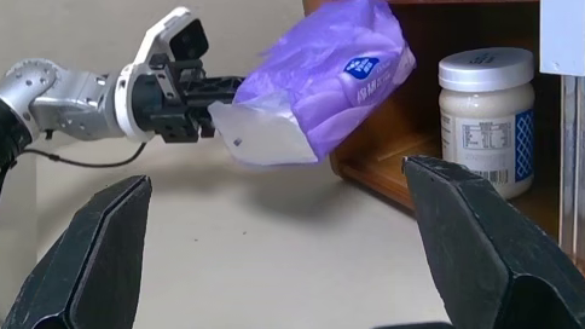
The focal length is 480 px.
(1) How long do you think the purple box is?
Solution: Roughly 15.3 centimetres.
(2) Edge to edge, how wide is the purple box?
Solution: Roughly 8.4 centimetres.
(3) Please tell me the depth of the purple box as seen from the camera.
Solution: Roughly 30.8 centimetres.
